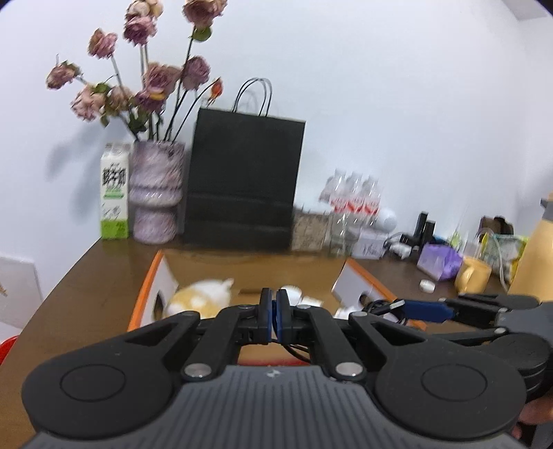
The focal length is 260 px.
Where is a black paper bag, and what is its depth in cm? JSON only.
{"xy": [244, 179], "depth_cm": 59.6}
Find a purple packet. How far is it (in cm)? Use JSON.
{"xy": [439, 264], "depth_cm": 60.9}
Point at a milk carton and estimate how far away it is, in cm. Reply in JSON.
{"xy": [116, 191], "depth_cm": 54.0}
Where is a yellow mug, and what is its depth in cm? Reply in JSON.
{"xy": [474, 276], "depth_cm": 51.1}
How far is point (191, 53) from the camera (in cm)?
55.4
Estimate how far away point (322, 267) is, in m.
0.466
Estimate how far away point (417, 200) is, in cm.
86.6
